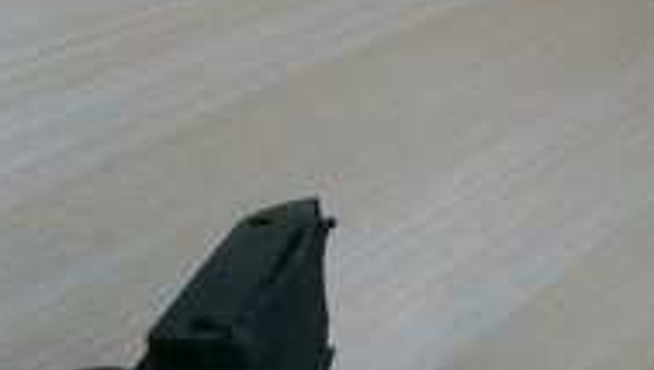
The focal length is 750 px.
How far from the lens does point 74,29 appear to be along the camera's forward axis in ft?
0.62

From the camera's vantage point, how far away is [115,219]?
15.8 centimetres

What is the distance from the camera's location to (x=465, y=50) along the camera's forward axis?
20.5cm

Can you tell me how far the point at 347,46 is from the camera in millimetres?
199

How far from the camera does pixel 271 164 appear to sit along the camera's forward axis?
17.1 centimetres

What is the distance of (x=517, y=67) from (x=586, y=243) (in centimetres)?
5.9

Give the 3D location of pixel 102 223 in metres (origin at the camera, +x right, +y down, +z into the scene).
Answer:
(-0.043, 0.008, 0.157)

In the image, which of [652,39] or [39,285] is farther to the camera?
[652,39]

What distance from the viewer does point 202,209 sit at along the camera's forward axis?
6.37 inches

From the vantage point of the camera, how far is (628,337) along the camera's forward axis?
0.498 feet

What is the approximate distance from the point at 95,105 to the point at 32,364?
0.203 ft

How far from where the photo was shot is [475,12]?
0.22 meters

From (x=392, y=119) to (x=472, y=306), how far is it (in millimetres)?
54

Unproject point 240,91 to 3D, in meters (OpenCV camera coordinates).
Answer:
(-0.019, -0.022, 0.184)

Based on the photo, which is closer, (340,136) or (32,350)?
(32,350)

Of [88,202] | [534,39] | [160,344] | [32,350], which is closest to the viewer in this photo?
[160,344]

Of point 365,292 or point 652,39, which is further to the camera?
point 652,39

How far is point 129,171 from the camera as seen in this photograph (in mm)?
166

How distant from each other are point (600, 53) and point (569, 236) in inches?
2.85

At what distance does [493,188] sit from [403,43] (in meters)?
0.05

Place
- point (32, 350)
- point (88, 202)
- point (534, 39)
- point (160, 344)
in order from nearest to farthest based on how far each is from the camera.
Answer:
point (160, 344), point (32, 350), point (88, 202), point (534, 39)

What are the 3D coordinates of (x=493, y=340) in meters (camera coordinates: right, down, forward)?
(0.034, 0.032, 0.148)

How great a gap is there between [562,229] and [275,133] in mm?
70
